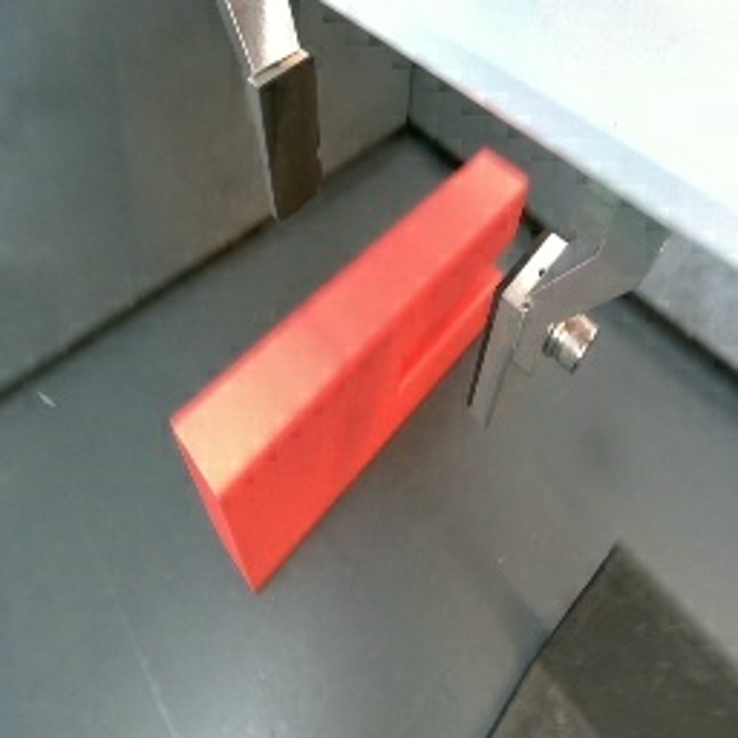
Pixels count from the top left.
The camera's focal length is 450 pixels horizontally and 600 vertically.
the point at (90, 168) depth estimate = 21.0 cm.
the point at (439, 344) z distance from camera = 19.4 cm.
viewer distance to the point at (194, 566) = 17.2 cm.
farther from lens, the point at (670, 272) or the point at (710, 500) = The point at (670, 272).
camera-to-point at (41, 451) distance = 19.3 cm.
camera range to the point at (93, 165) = 21.0 cm.
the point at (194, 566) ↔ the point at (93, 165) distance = 14.8 cm.
